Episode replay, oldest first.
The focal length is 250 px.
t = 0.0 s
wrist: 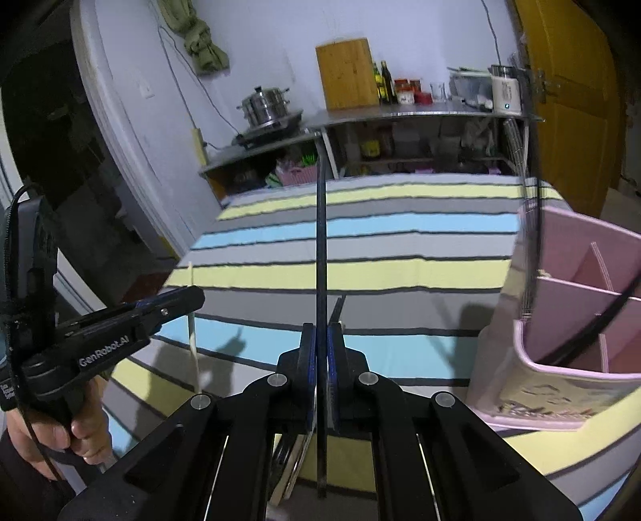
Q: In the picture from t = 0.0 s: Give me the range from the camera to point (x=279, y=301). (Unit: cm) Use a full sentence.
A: The distance between the camera and point (x=279, y=301) comes out to 30.4cm.
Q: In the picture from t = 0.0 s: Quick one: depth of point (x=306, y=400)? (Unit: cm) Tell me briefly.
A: The camera sees point (x=306, y=400) at a depth of 7.3cm.
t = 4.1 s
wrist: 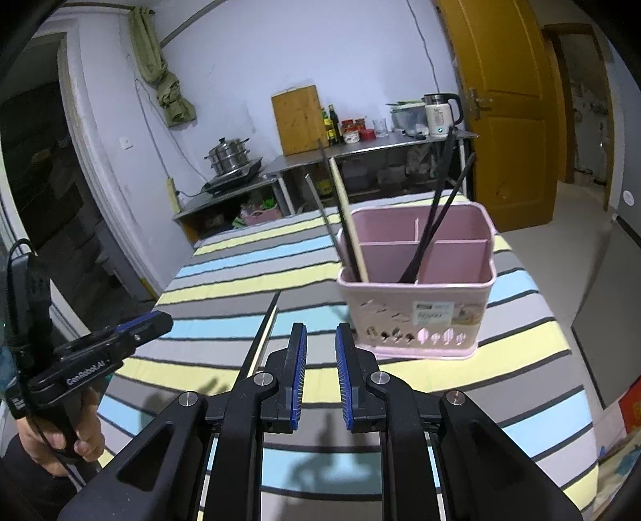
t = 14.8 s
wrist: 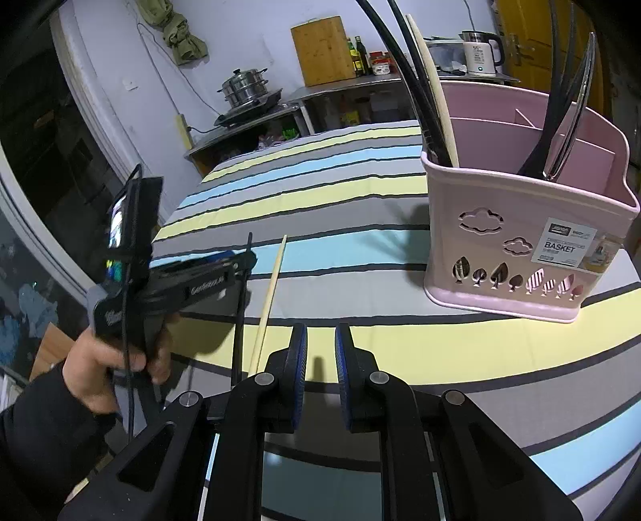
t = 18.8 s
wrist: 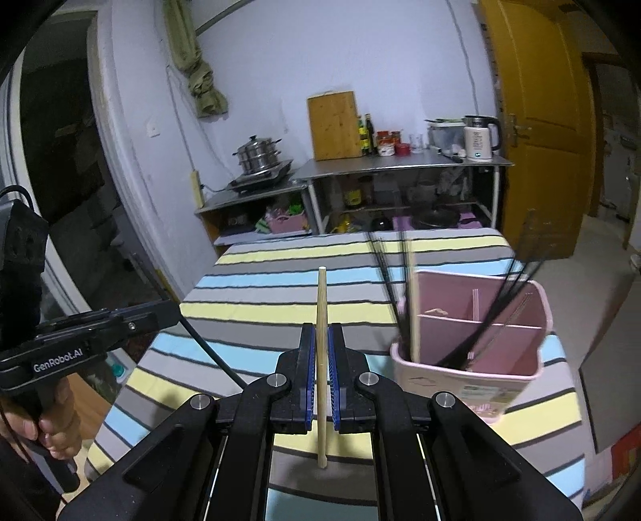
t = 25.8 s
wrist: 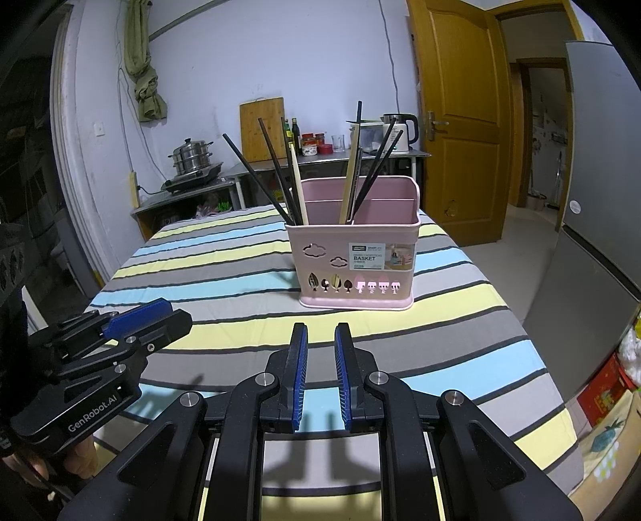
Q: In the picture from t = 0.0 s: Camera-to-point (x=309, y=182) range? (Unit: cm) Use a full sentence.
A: From where the picture was taken, point (x=309, y=182) is about 118.2cm away.
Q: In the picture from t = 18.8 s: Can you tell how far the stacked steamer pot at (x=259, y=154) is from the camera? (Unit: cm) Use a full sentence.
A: Along the camera's viewing axis, the stacked steamer pot at (x=259, y=154) is 128.9cm out.
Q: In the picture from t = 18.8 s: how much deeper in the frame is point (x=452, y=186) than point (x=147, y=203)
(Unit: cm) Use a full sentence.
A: Point (x=452, y=186) is more remote from the camera than point (x=147, y=203) by 22.5cm.
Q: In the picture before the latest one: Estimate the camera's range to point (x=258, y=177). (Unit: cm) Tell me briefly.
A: The image puts point (x=258, y=177) at a depth of 126.9cm.
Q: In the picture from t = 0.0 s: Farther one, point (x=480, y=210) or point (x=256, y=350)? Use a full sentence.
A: Between point (x=480, y=210) and point (x=256, y=350), the more distant from the lens is point (x=480, y=210).
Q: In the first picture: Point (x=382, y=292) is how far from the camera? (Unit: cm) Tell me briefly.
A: The range from the camera to point (x=382, y=292) is 26.9cm.
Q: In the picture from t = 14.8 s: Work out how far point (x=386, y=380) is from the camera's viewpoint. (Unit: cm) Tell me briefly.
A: The depth of point (x=386, y=380) is 7.6cm.
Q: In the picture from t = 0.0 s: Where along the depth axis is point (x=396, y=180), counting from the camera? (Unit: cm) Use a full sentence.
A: The distance between the camera and point (x=396, y=180) comes out to 44.7cm.
